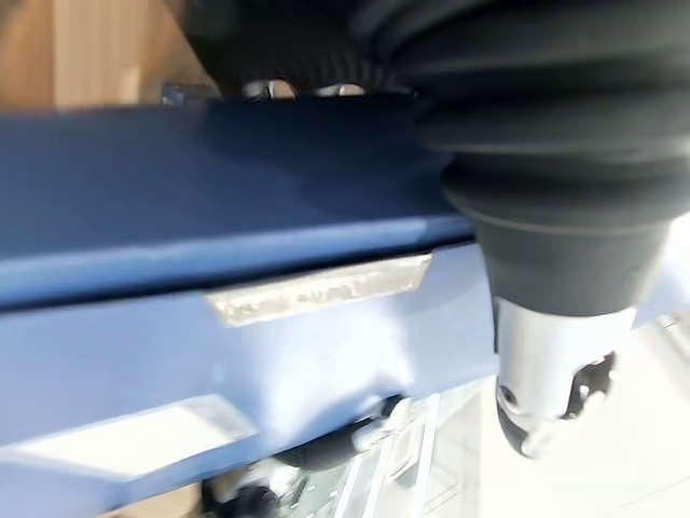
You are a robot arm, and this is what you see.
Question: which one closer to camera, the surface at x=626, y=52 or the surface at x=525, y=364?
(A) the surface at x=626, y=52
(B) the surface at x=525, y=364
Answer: A

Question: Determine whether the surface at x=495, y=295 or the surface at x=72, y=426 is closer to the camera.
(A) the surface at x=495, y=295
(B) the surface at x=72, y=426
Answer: A

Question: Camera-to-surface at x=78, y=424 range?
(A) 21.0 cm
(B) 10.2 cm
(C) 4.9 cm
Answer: B

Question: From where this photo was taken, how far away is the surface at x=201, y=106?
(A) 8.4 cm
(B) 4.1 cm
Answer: A

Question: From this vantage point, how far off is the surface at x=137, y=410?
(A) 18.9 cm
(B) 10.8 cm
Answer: B

